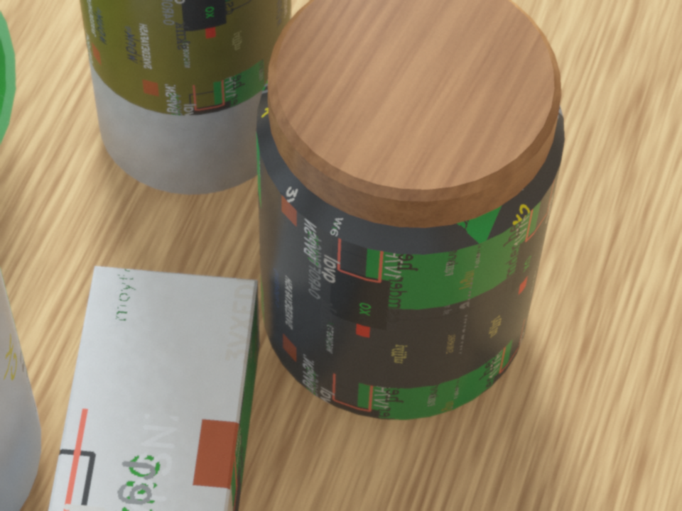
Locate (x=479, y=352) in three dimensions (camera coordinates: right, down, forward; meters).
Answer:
(0.037, 0.026, 0.485)

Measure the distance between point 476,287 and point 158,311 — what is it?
0.292 ft

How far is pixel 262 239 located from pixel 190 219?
71mm

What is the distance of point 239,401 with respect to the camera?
0.472m

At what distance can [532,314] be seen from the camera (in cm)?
53.1

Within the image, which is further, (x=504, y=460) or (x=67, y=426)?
(x=504, y=460)

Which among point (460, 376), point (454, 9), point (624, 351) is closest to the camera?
point (454, 9)

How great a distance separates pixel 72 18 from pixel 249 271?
0.113 meters

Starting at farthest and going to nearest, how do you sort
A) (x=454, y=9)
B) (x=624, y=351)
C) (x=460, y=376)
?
(x=624, y=351), (x=460, y=376), (x=454, y=9)

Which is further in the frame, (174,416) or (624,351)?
(624,351)

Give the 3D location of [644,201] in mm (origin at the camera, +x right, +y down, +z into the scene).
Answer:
(92, -17, 553)

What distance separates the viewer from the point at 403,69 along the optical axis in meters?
0.436

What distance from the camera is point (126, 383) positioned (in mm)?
473

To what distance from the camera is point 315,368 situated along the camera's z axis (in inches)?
19.48

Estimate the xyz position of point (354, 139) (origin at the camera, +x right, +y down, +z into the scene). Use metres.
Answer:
(0.003, -0.027, 0.425)

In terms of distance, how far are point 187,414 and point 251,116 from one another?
10.2cm

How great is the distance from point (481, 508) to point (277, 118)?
0.436 ft

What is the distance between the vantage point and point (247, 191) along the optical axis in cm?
55.2

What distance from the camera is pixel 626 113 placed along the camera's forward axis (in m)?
0.571

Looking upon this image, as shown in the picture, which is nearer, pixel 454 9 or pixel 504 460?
pixel 454 9

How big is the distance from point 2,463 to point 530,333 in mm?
158

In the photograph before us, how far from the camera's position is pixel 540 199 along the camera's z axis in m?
0.441

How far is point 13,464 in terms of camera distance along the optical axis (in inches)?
18.48
